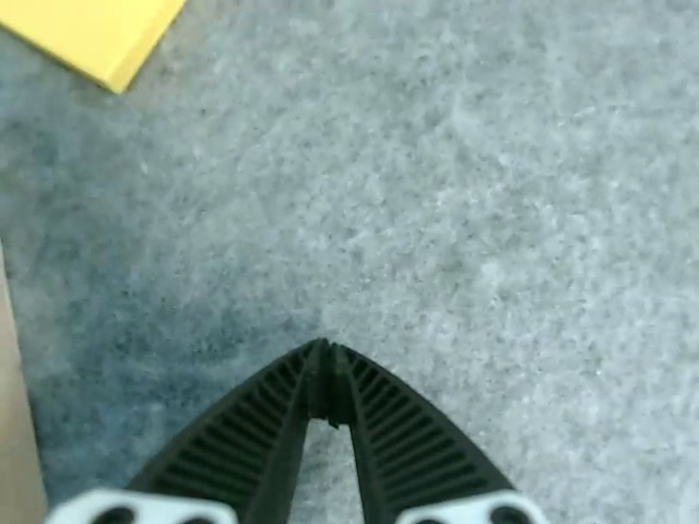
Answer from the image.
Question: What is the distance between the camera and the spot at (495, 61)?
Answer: 14.5 centimetres

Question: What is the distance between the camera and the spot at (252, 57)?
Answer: 14.8 centimetres

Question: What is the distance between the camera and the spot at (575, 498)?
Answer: 12.9 centimetres

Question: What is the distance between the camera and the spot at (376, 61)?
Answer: 14.7 centimetres

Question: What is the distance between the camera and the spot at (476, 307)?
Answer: 13.6 centimetres

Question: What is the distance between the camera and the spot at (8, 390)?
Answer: 13.0 centimetres

